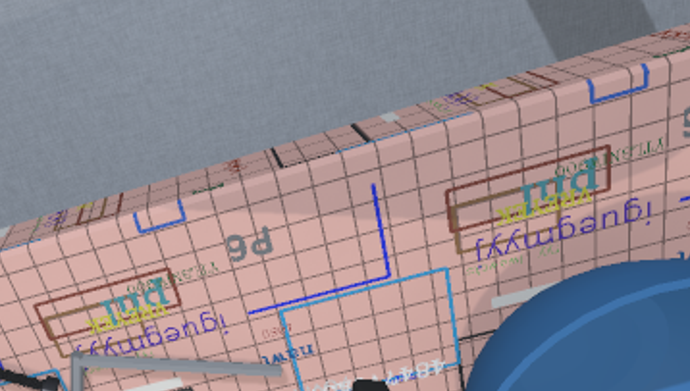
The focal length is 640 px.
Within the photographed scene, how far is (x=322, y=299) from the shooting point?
0.796 feet

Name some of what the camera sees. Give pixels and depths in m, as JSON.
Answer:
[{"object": "hex key", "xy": [155, 364], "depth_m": 0.230}]

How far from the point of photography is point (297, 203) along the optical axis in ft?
0.74

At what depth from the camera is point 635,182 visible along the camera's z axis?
255 millimetres

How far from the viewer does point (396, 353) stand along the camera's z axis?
0.850 ft
